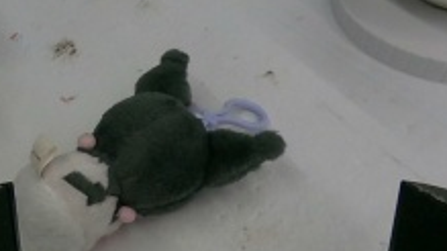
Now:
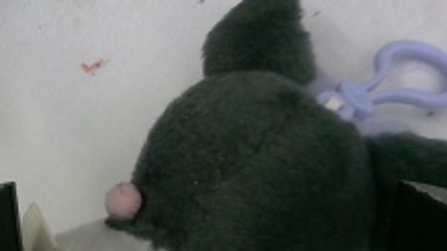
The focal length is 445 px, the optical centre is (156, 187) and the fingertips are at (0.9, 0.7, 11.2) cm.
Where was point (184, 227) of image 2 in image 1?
[115, 152]
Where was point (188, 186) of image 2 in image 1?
[120, 133]
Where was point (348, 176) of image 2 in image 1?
[192, 135]
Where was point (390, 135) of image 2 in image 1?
[219, 129]
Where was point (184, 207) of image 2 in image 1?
[116, 142]
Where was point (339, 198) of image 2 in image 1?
[188, 144]
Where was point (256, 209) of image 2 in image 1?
[150, 143]
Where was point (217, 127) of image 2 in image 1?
[136, 109]
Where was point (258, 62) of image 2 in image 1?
[160, 90]
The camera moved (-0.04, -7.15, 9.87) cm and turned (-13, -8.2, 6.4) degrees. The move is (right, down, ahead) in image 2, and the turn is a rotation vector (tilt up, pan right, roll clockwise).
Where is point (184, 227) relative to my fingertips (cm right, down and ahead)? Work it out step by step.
In image 1: (115, 152)
Lens distortion: small
Corrected for the turn = (115, 152) rotated by (13, 8.2, -6.4) degrees = (169, 49)
Disparity in y = 49 - 227 = -178 px
Pixels from centre = 49 - 187 = -138 px
Depth = (focal length * move down - pixels from centre * move ahead) / disparity = (445 * (-7.15) - (-138) * 9.87) / (-178) = (-3181.75 - (-1362.06)) / (-178) = -1819.69 / (-178) = 10.2 cm
Right of the camera = (x - centre x) * depth / focal length = (184 - 156) * 10.2 / 445 = 0.6 cm
Down from the camera = (y - centre y) * depth / focal length = (227 - 187) * 10.2 / 445 = 0.9 cm
Offset = (right, down, depth) - fingertips = (0.6, 0.9, 10.2) - (0.9, 0.7, 11.2) = (-0.3, 0.2, -1.0) cm
Is that point where the fingertips would close? yes
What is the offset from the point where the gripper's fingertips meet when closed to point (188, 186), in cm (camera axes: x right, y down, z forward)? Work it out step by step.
In image 1: (120, 133)
Lens distortion: small
Corrected for the turn = (120, 133) rotated by (13, 8.2, -6.4) degrees = (172, 27)
Disparity in y = 27 - 186 = -159 px
Pixels from centre = 27 - 187 = -160 px
Depth = (focal length * move down - pixels from centre * move ahead) / disparity = (445 * (-7.15) - (-160) * 9.87) / (-159) = (-3181.75 - (-1579.2)) / (-159) = -1602.55 / (-159) = 10.1 cm
Right of the camera = (x - centre x) * depth / focal length = (188 - 156) * 10.1 / 445 = 0.7 cm
Down from the camera = (y - centre y) * depth / focal length = (186 - 187) * 10.1 / 445 = 0.0 cm
Offset = (right, down, depth) - fingertips = (0.7, 0.0, 10.1) - (0.9, 0.7, 11.2) = (-0.2, -0.7, -1.1) cm
Is that point where the fingertips would close? yes
